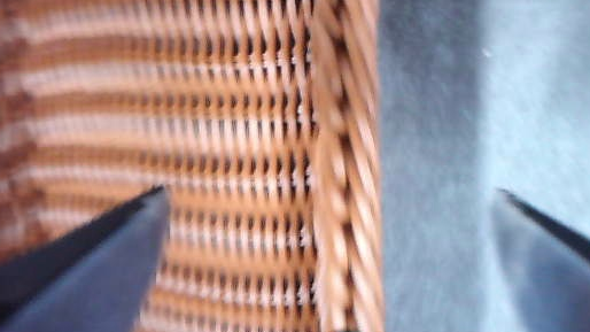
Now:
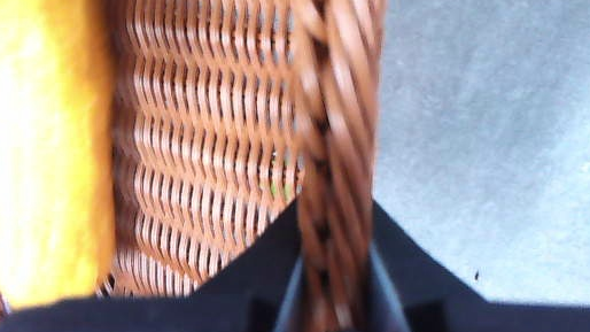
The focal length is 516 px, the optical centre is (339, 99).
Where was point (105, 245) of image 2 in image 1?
out of view
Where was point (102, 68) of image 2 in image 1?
out of view
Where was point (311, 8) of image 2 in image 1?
moved
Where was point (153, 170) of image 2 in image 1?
out of view
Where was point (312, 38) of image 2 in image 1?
moved
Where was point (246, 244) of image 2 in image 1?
out of view
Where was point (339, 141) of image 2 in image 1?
moved
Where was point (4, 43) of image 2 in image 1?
out of view
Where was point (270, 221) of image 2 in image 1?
out of view
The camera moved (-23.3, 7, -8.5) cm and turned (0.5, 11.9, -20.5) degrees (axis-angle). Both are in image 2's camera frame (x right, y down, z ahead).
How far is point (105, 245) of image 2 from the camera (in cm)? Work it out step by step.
Same point in image 1: out of view, so can't triangulate
Estimated depth ≈ 20.0 cm
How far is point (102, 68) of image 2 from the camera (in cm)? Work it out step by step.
Same point in image 1: out of view, so can't triangulate
Estimated depth ≈ 19.6 cm
